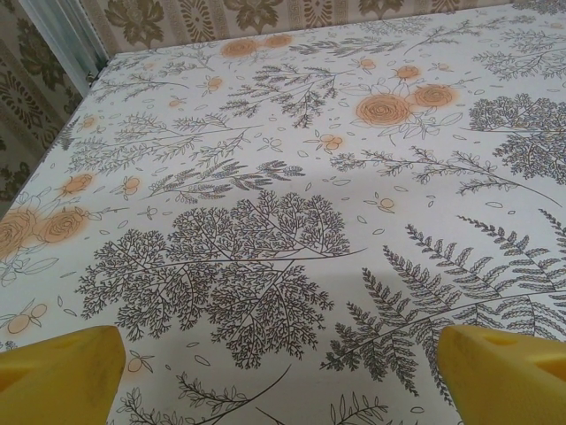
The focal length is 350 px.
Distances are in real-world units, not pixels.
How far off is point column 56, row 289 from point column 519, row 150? 294 millimetres
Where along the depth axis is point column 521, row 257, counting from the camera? 172 millimetres
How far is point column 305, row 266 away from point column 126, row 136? 198 millimetres
